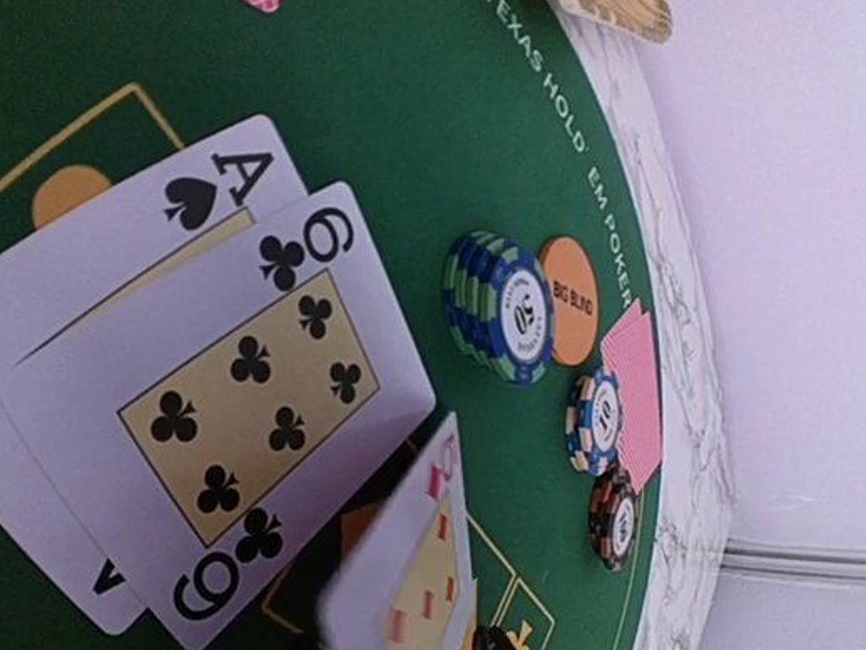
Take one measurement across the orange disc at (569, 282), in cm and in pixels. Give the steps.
True span ≈ 4.9 cm
Opposite edges: (563, 236), (581, 363)
Apparent span = √((581 − 563)² + (363 − 236)²) = 128 px
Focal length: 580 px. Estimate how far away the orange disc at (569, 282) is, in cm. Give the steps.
Distance from the camera = focal length × true span ÷ apparent span = 580 × 4.9 ÷ 128 = 22.2 cm
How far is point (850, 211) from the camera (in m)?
0.322
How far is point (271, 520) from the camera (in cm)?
11.3
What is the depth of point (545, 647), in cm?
20.4
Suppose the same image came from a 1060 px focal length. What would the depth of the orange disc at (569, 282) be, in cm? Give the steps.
Distance from the camera = focal length × true span ÷ apparent span = 1060 × 4.9 ÷ 128 = 40.6 cm
